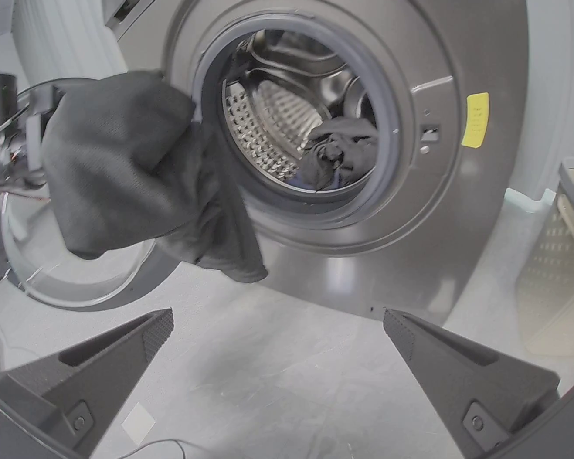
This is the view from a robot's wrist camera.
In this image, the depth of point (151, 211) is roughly 132 millimeters.
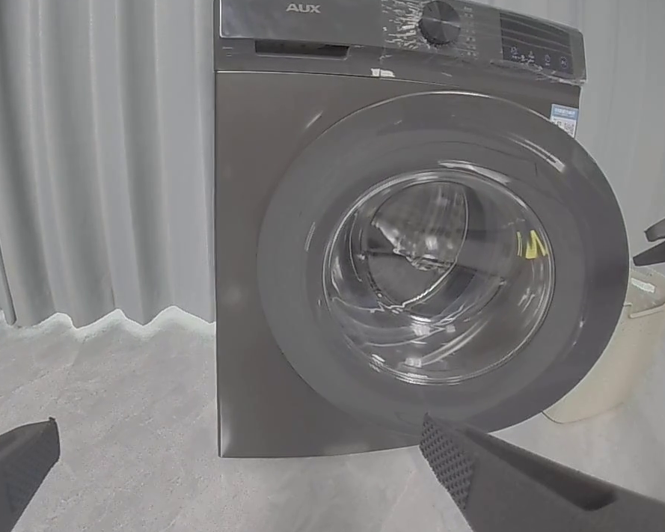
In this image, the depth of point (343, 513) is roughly 680 millimeters.
